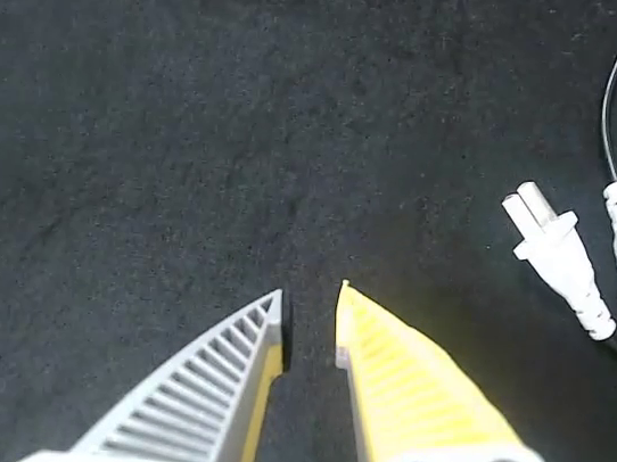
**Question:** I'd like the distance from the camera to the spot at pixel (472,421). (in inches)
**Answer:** 3.4

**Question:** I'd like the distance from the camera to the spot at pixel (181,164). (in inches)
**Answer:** 7.8

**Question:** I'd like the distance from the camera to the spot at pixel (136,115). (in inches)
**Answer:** 8.0

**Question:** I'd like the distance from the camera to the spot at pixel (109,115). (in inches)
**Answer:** 8.1

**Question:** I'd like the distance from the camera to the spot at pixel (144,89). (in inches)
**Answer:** 8.1

